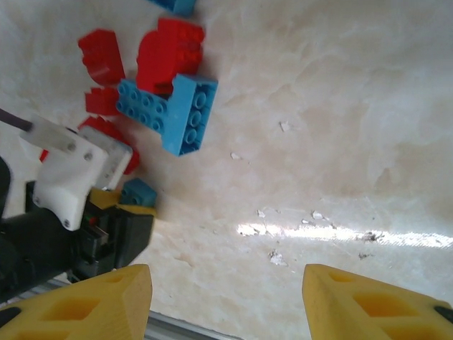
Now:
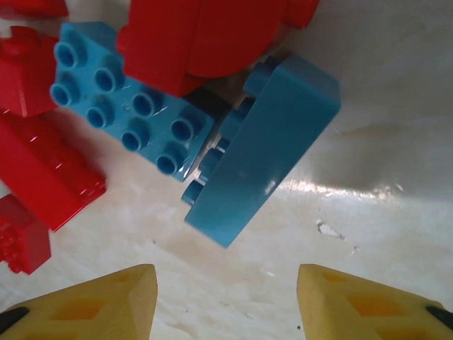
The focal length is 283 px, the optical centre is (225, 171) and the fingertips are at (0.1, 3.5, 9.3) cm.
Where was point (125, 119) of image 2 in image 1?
[141, 110]
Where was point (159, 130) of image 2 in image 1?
[152, 111]
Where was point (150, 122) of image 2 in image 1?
[149, 109]
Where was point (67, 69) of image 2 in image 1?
[121, 95]
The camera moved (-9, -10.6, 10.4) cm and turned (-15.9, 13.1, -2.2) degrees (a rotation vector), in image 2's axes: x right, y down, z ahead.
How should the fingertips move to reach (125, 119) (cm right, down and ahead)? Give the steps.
Match in image 1: (141, 110)
Lens distortion: small
With the camera's turn undone = (141, 110) rotated by (15.9, -13.1, 2.2) degrees = (53, 2)
Parallax in y = 2 - 119 = -117 px
Pixels from centre = 2 - 171 = -169 px
Depth = (focal length * move down - pixels from centre * move ahead) / parallax = (283 * (-10.6) - (-169) * 10.4) / (-117) = (-2999.8 - (-1757.6)) / (-117) = -1242.2 / (-117) = 10.6 cm
Right of the camera = (x - centre x) * depth / focal length = (125 - 225) * 10.6 / 283 = -3.7 cm
Down from the camera = (y - centre y) * depth / focal length = (119 - 171) * 10.6 / 283 = -1.9 cm
From the fingertips = (right, down, depth) - fingertips = (-3.7, -1.9, 10.6) - (0.1, 3.5, 9.3) = (-3.8, -5.4, 1.3) cm
Would the fingertips close on that exact spot? no
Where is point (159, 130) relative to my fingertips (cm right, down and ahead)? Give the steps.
Match in image 1: (152, 111)
Lens distortion: small
With the camera's turn undone = (152, 111) rotated by (15.9, -13.1, 2.2) degrees = (68, 5)
Parallax in y = 5 - 130 = -125 px
Pixels from centre = 5 - 171 = -166 px
Depth = (focal length * move down - pixels from centre * move ahead) / parallax = (283 * (-10.6) - (-166) * 10.4) / (-125) = (-2999.8 - (-1726.4)) / (-125) = -1273.4 / (-125) = 10.2 cm
Right of the camera = (x - centre x) * depth / focal length = (159 - 225) * 10.2 / 283 = -2.4 cm
Down from the camera = (y - centre y) * depth / focal length = (130 - 171) * 10.2 / 283 = -1.5 cm
From the fingertips = (right, down, depth) - fingertips = (-2.4, -1.5, 10.2) - (0.1, 3.5, 9.3) = (-2.5, -5.0, 0.9) cm
Would the fingertips close on that exact spot? no
